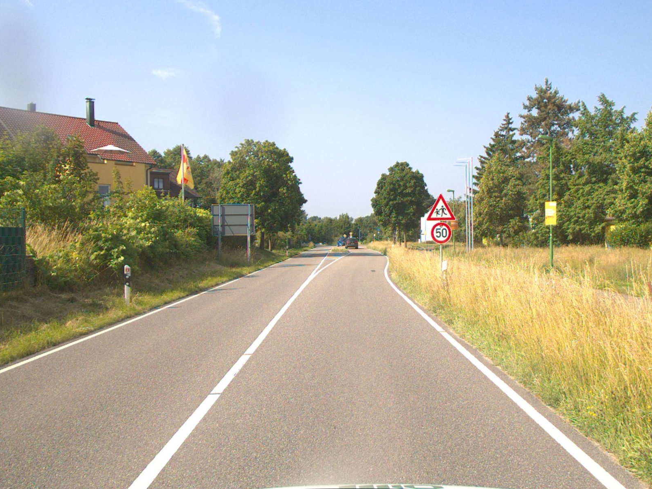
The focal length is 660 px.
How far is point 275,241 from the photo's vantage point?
7901 cm

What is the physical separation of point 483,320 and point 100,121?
5545cm

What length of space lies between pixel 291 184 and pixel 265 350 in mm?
52640

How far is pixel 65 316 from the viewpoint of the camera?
14462 millimetres

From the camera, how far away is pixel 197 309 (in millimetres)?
15326

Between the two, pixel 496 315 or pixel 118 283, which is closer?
pixel 496 315

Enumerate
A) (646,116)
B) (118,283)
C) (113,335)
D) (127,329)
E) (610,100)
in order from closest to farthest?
(113,335) < (127,329) < (118,283) < (646,116) < (610,100)

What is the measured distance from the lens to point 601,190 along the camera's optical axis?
4957cm

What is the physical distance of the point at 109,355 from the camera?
9.27m

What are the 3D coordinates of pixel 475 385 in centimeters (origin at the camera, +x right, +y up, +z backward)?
(160, -143, -697)

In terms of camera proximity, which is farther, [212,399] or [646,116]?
[646,116]

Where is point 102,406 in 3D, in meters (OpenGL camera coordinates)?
(-2.09, -1.45, -6.29)

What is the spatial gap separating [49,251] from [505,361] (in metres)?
14.0

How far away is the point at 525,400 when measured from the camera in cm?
631

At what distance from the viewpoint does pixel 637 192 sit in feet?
111

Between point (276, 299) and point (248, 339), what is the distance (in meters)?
6.79

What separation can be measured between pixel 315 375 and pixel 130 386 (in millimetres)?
1985

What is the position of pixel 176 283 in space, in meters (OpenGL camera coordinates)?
(-5.31, -1.32, -23.71)

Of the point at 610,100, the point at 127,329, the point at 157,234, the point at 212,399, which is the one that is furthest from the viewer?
the point at 610,100

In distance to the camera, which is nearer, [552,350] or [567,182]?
[552,350]

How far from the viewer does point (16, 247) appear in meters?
15.7

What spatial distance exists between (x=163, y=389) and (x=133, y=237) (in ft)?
49.2

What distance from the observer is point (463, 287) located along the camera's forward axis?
12.0 metres
